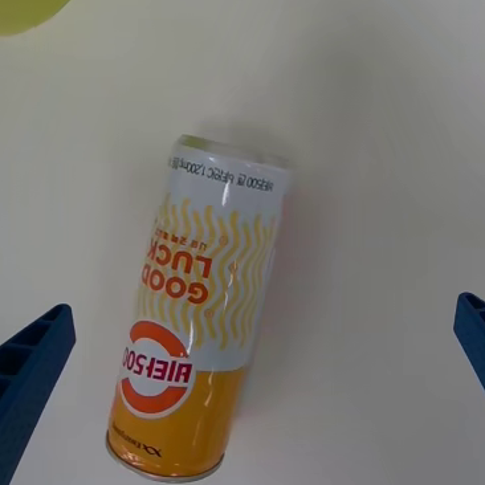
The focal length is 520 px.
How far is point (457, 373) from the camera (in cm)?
21.3
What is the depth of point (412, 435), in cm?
21.7
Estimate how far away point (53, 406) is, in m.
0.275
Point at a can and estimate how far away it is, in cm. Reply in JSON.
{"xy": [202, 309], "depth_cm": 20.0}
